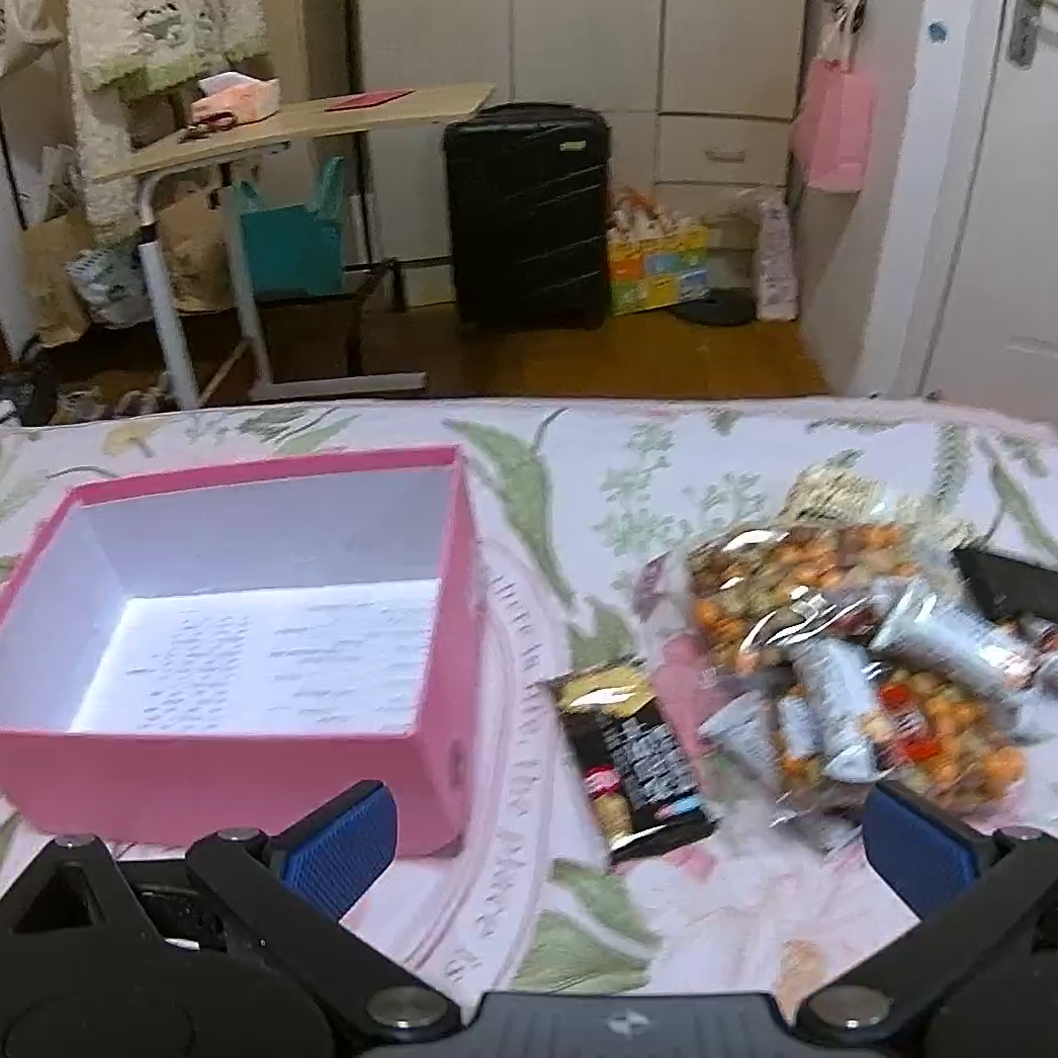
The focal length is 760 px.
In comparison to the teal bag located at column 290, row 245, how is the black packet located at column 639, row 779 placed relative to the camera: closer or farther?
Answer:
closer
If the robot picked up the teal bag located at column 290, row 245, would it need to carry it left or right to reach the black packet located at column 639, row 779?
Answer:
right
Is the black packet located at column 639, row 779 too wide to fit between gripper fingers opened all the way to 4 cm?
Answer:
Yes
